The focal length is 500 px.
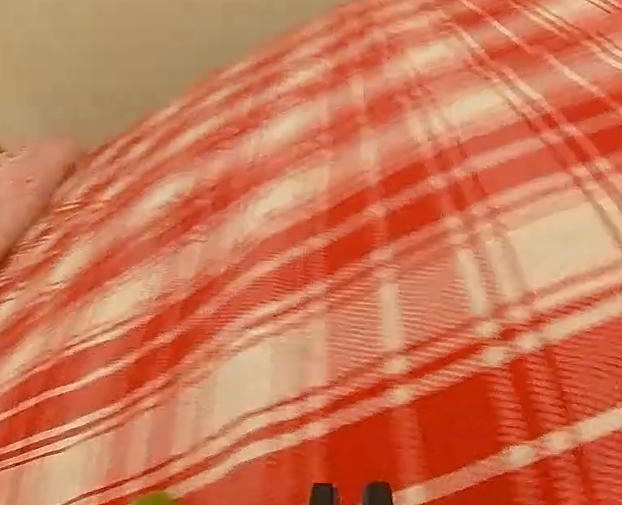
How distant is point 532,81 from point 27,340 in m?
0.526

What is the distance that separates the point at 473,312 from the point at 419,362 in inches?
1.20

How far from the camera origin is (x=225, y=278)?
32.4 centimetres

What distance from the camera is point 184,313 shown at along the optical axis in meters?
0.321

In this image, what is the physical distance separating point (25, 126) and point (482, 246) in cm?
171.4

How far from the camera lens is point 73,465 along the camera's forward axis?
0.897 feet

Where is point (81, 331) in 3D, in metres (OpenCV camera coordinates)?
(-0.201, 0.060, 0.400)

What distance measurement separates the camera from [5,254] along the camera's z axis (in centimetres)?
87.6

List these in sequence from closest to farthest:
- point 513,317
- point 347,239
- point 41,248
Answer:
point 513,317, point 347,239, point 41,248

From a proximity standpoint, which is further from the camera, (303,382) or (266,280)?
(266,280)

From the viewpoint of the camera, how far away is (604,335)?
154 mm

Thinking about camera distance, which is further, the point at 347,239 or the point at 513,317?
the point at 347,239

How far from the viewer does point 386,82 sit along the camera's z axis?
1.450ft

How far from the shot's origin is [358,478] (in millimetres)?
163

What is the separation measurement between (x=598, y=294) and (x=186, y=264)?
291 mm

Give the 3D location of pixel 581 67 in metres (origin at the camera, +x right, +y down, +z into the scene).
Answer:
(0.185, -0.142, 0.302)

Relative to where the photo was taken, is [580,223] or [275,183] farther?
[275,183]

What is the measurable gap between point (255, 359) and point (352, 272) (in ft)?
0.214

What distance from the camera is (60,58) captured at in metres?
1.430

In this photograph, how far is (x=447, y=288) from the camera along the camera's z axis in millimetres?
208

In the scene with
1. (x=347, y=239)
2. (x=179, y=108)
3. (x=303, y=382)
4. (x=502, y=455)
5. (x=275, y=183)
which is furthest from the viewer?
(x=179, y=108)

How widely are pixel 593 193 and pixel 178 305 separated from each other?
0.265 metres

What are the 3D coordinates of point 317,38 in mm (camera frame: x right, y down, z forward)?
(5, -354, 764)
